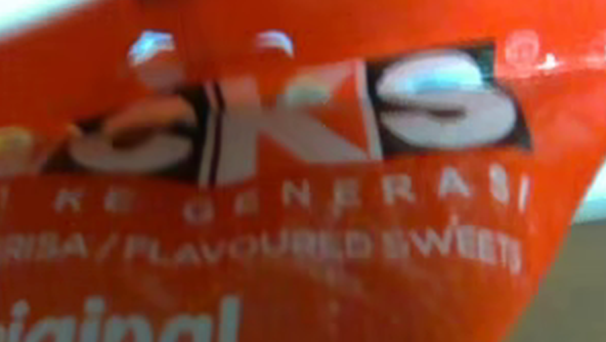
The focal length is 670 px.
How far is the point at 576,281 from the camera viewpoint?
0.975 ft

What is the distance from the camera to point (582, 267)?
11.84 inches

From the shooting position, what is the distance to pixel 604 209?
1.023 ft

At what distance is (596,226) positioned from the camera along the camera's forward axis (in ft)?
1.015
